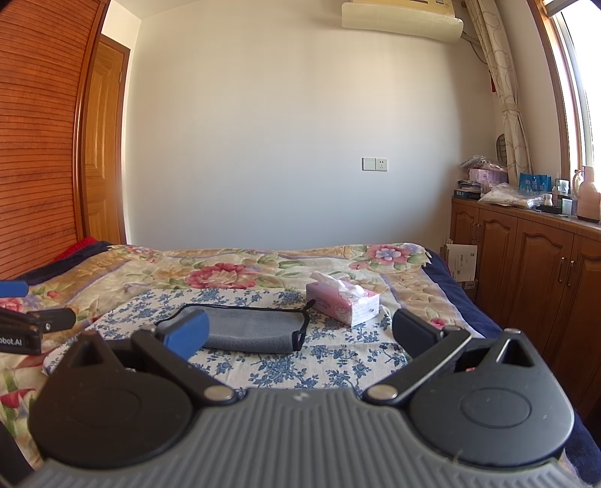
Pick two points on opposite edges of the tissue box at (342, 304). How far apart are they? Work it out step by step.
Real size ≈ 17.6 cm
Endpoints: (306, 298), (378, 311)
Size in pixels = √((378 − 306)² + (311 − 298)²) = 73 px
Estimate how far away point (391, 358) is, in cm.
44.8
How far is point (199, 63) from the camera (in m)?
1.705
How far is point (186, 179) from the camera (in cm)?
192.8
